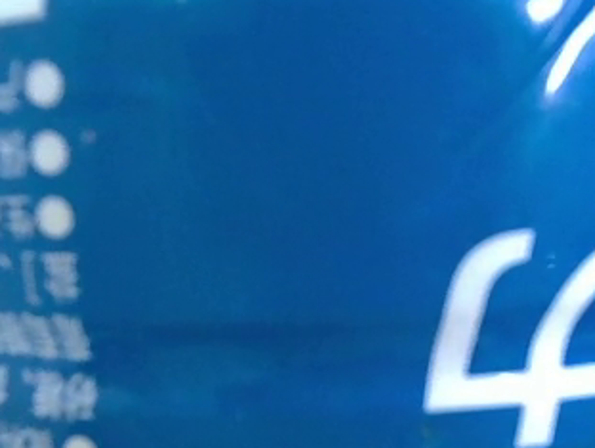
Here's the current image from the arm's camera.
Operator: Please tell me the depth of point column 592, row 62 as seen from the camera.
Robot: 0.052 metres
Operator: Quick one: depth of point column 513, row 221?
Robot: 0.052 metres
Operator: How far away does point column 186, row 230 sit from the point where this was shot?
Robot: 0.051 metres
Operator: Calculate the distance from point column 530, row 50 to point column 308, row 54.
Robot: 0.015 metres
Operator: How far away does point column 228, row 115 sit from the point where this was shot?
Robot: 0.050 metres
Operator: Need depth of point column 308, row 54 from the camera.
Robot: 0.050 metres
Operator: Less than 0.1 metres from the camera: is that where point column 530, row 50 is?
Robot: Yep
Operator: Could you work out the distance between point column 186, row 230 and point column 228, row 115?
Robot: 0.008 metres
